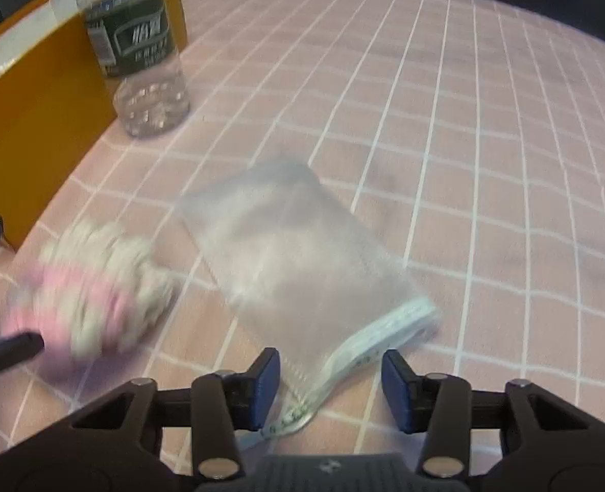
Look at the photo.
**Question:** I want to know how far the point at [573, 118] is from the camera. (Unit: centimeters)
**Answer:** 30.4cm.

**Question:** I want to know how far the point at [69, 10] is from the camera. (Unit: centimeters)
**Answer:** 35.9cm.

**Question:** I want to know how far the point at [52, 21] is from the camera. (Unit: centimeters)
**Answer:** 36.3cm.

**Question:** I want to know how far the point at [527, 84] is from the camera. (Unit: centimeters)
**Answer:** 33.5cm.

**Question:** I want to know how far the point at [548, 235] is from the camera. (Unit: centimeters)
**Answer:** 22.7cm.

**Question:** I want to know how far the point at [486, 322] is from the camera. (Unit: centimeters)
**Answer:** 19.7cm.

